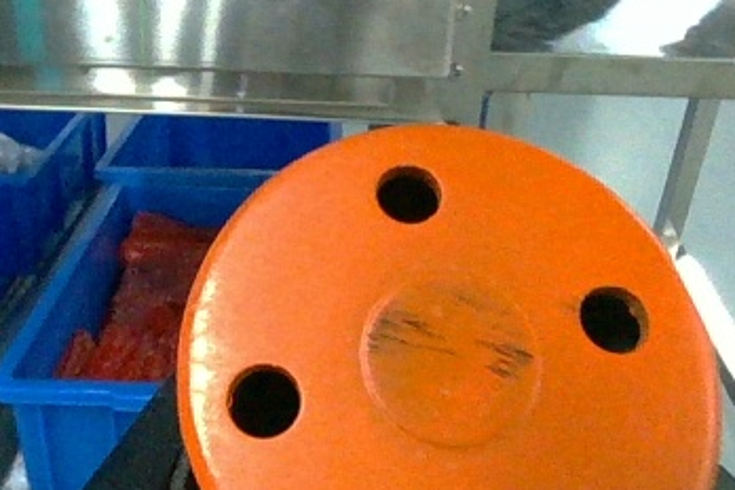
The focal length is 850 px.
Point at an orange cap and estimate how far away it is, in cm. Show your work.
Position in the image: (453, 391)
Endpoints: (182, 397), (719, 397)
Span in pixels = 719 - 182 = 537 px
Physical span ~ 4.2 cm
Distance from the camera = focal length * physical span / span in pixels = 850 * 4.2 / 537 = 6.6 cm
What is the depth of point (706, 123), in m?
1.44
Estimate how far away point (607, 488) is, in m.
0.07
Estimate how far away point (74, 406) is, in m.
0.76
